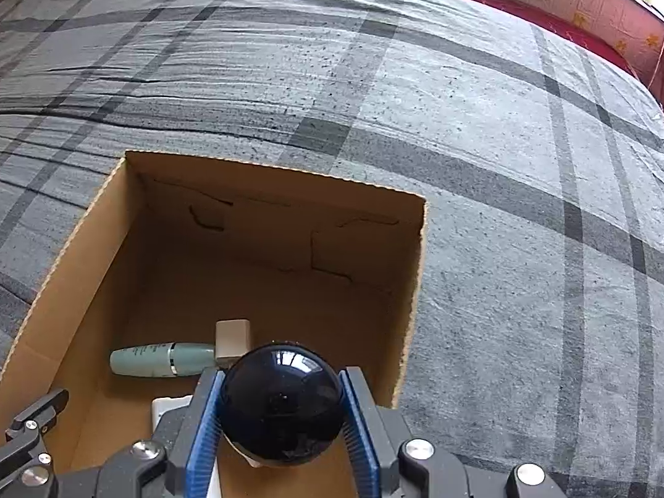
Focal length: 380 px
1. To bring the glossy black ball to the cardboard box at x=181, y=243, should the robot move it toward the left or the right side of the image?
Left.
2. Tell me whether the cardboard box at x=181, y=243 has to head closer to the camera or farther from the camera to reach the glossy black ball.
Closer.
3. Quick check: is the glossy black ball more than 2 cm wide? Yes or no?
Yes.
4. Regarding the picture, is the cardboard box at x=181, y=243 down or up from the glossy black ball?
Up.
